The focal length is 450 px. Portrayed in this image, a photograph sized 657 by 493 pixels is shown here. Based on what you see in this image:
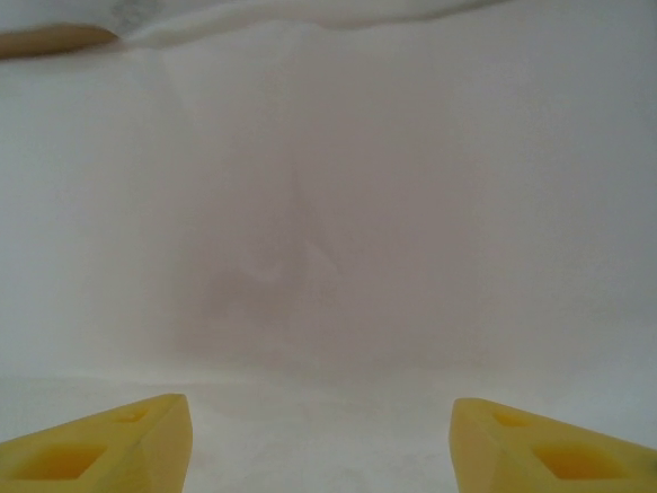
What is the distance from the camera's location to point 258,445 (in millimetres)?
115

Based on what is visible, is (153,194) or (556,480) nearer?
(556,480)

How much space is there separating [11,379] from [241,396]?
0.060 metres

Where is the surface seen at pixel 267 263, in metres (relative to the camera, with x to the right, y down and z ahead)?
(-0.016, 0.004, 0.116)

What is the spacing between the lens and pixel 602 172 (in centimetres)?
11.9

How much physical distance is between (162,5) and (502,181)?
0.108m

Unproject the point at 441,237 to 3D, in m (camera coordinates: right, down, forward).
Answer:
(0.030, -0.002, 0.118)

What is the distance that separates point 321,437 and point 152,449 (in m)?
0.053

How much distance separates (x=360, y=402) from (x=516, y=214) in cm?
6.4

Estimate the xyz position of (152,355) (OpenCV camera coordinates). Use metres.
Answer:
(-0.046, 0.028, 0.114)

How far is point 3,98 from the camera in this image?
0.367 feet

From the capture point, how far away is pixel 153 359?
0.114 m

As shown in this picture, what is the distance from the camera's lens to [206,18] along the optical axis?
11.6cm

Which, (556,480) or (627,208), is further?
(627,208)

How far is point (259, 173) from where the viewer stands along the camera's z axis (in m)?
0.116

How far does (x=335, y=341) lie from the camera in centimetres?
11.6

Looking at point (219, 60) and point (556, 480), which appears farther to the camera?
point (219, 60)

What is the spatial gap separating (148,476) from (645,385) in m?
0.124

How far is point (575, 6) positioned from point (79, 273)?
148mm

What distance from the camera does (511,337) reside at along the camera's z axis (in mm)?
118

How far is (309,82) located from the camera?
4.59 inches
